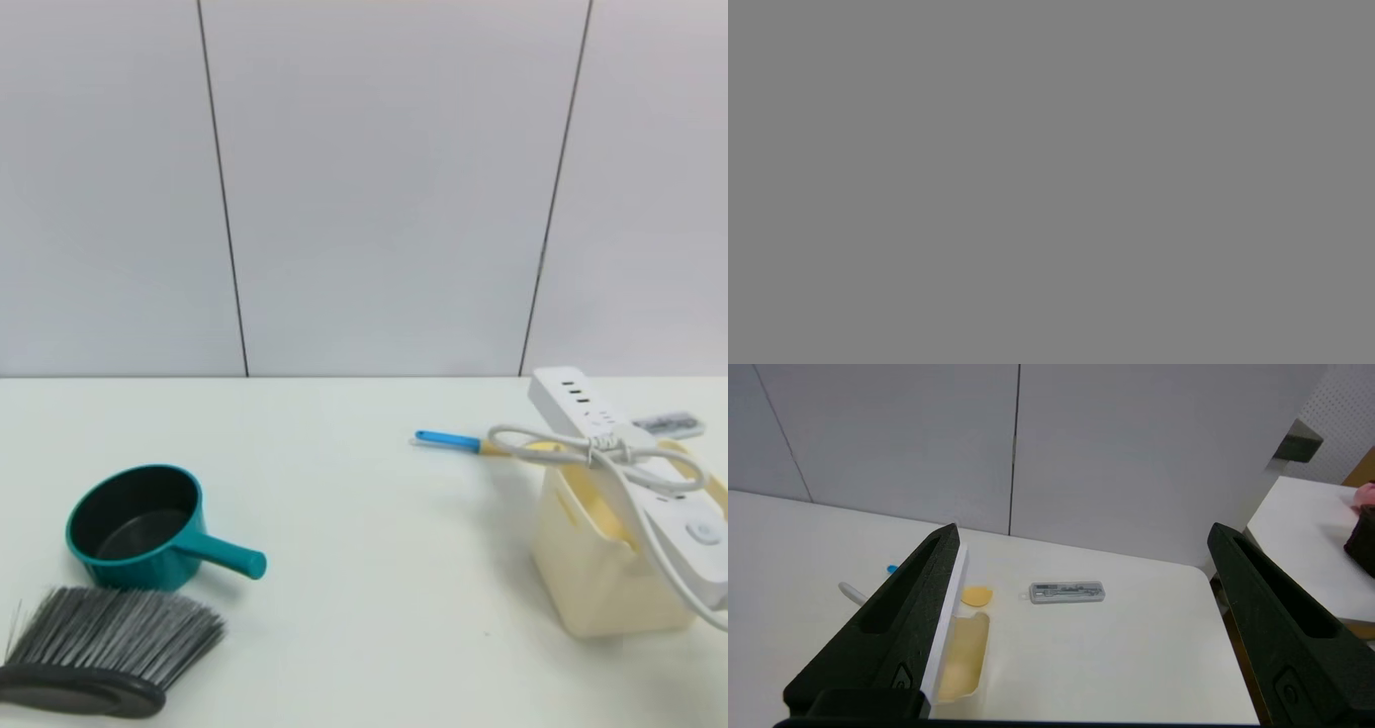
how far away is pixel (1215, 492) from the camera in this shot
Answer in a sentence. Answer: It's 0.555 m away.
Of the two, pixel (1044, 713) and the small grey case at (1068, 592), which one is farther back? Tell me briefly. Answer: The small grey case at (1068, 592).
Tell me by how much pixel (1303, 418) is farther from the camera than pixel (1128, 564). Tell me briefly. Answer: 0.482 m farther.
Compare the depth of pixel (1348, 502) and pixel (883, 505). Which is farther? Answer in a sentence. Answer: Pixel (1348, 502) is the farther one.
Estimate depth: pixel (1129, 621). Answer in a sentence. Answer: It's roughly 0.555 m from the lens.
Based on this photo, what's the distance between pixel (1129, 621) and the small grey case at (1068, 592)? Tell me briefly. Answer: Looks like 0.114 m.
